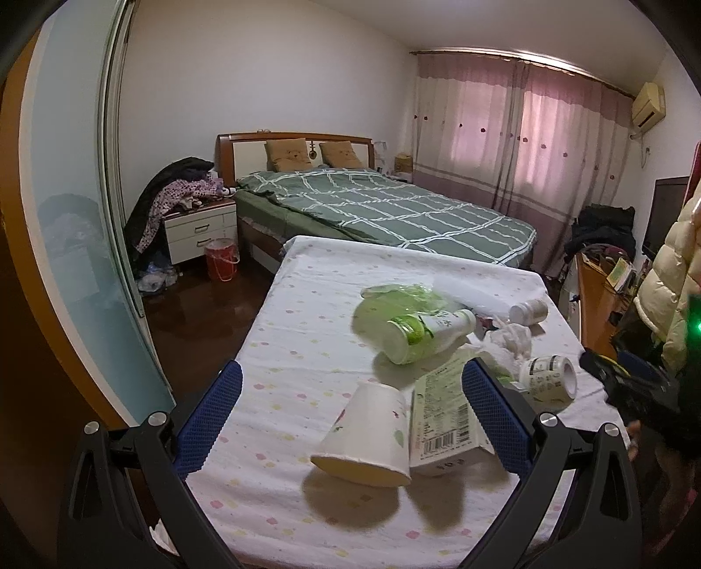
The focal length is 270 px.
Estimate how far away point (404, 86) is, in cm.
301.9
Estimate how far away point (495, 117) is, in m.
2.43
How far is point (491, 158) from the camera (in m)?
2.68
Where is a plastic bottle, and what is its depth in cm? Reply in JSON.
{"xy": [415, 336], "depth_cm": 31.2}
